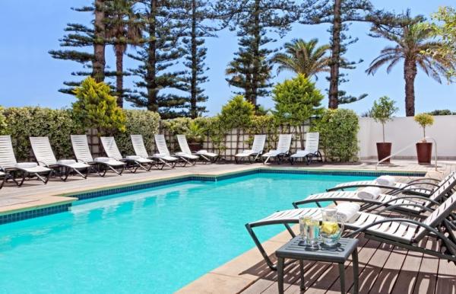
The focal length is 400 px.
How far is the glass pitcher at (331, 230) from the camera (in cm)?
187.6
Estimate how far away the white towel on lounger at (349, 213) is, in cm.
259.4
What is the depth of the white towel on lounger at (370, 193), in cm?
361.1
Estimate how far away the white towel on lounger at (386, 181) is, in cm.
444.1
